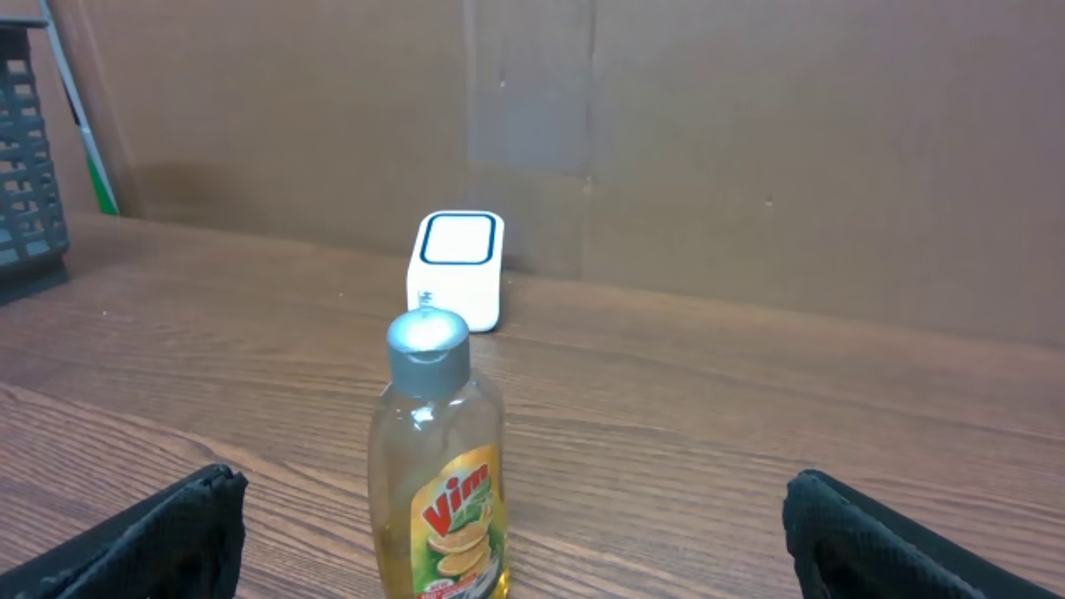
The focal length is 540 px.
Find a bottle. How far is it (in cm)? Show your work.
Position in the image: (440, 483)
Endpoints: (371, 456), (502, 452)
Span in pixels = √((502 − 371)² + (456 − 452)²) = 131 px
Real span ≈ 5.5 cm
Depth = focal length × real span ÷ span in pixels = 540 × 5.5 ÷ 131 = 22.7 cm
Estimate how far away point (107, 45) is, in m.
0.803
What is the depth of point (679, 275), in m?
0.617
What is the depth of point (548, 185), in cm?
62.9
